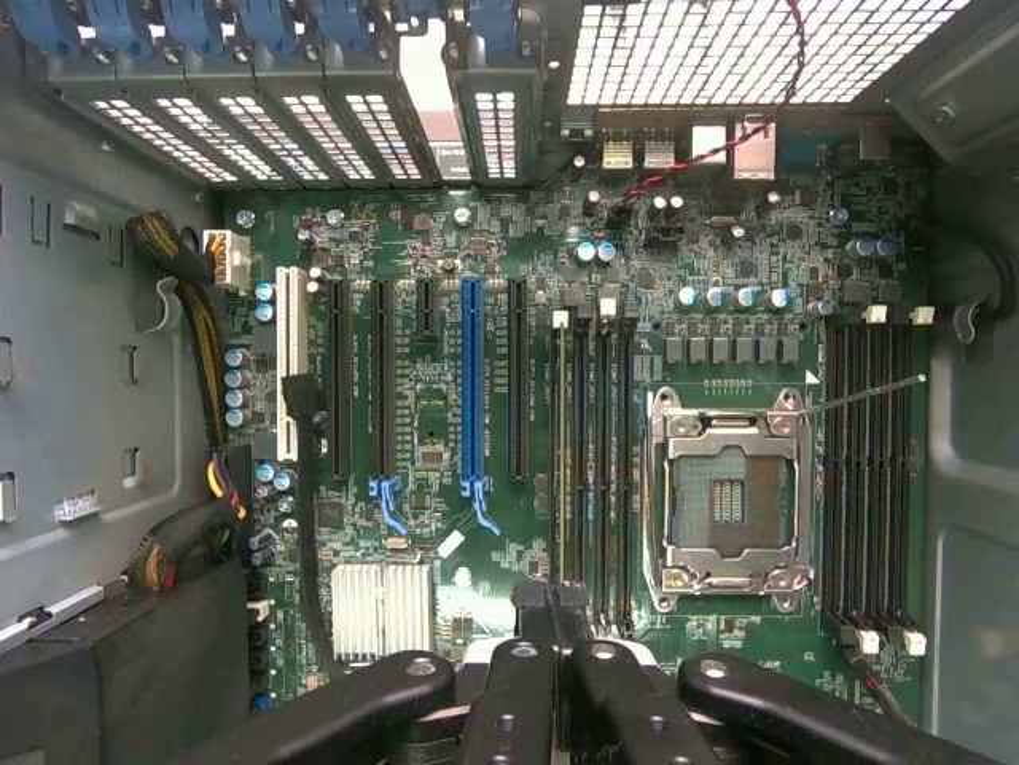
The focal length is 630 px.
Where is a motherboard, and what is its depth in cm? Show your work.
Position in the image: (575, 383)
Edge pixels: (231, 431), (924, 431)
Span in the image = 924 - 231 = 693 px
Physical span ≈ 32.0 cm
Distance from the camera = focal length × physical span / span in the image = 630 × 32.0 / 693 = 29.1 cm
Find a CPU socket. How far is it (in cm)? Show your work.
Position in the image: (726, 486)
Edge pixels: (727, 410), (727, 593)
Span in the image = 593 - 410 = 183 px
Physical span ≈ 8.3 cm
Distance from the camera = focal length × physical span / span in the image = 630 × 8.3 / 183 = 28.6 cm
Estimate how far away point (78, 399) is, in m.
0.205
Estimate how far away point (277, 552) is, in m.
0.293
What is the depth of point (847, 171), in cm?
27.5
